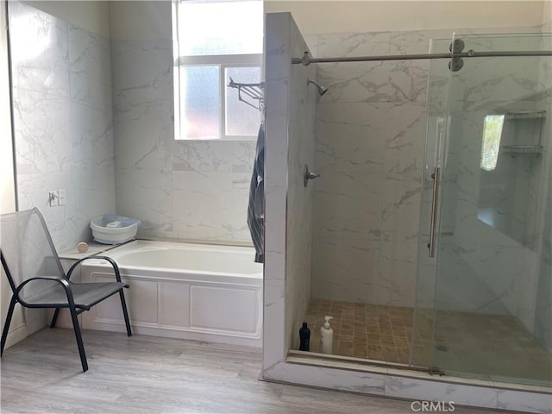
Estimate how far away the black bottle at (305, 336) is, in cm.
250.6
